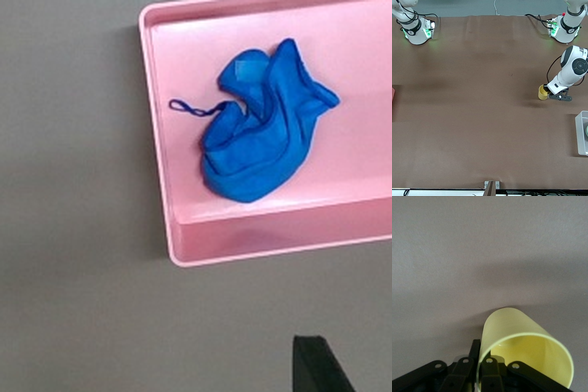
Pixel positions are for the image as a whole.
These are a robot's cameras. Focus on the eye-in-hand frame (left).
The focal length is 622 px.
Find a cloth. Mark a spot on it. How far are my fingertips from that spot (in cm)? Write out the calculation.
Where the fingertips would meet: pixel (110, 349), depth ≈ 16.4 cm
Cloth: pixel (263, 127), depth ≈ 63.2 cm
Forward = object depth - fingertip depth = 63.2 - 16.4 = 46.8 cm
Right of the fingertips ≈ 12.5 cm
Down from the fingertips ≈ -5.7 cm
Distance = √(forward² + right² + down²) = √(46.8² + 12.5² + (-5.7)²) = 48.8 cm
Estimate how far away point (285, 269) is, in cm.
68.6
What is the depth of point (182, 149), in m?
0.665
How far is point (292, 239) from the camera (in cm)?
61.0
